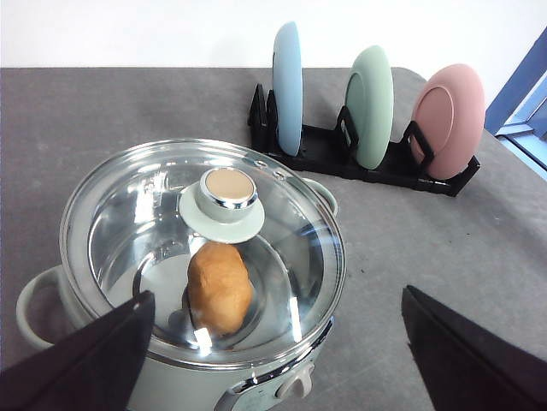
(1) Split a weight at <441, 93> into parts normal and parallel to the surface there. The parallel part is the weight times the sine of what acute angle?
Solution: about 81 deg
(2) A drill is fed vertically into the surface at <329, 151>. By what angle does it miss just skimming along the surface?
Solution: about 89 deg
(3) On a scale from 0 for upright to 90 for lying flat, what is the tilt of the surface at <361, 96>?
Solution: about 15 deg
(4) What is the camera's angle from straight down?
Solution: about 47 deg
